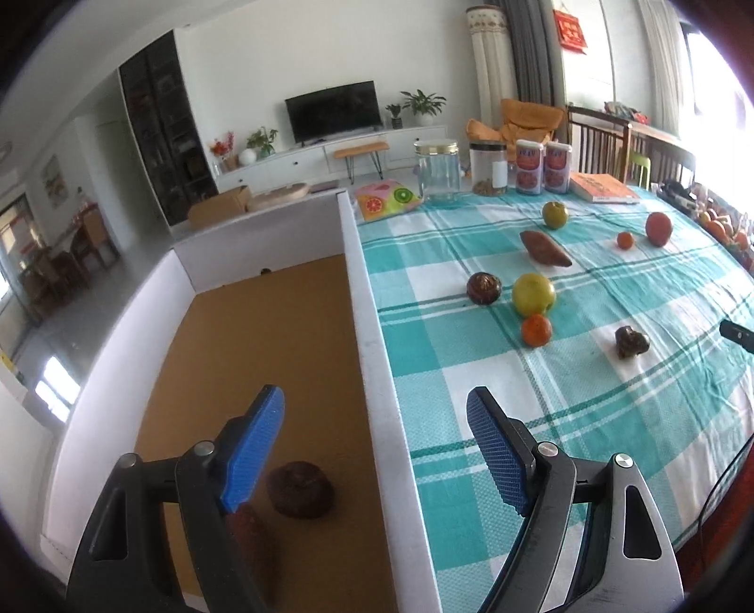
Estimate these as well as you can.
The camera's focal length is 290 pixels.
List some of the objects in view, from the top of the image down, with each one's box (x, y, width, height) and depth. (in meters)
- black television: [285, 81, 97, 62]; 2.272 m
- glass jar: [414, 139, 46, 61]; 0.514 m
- red and white can: [516, 140, 28, 55]; 0.487 m
- glass jar: [469, 141, 39, 55]; 0.513 m
- red and white can: [544, 142, 29, 52]; 0.483 m
- orange book: [570, 173, 70, 31]; 0.496 m
- green apple: [542, 201, 27, 28]; 0.398 m
- brown sweet potato: [520, 231, 53, 36]; 0.341 m
- dark brown mushroom: [467, 272, 34, 34]; 0.307 m
- green apple: [512, 273, 44, 44]; 0.264 m
- small orange fruit: [521, 314, 32, 33]; 0.246 m
- dark brown mushroom: [267, 461, 67, 58]; 0.161 m

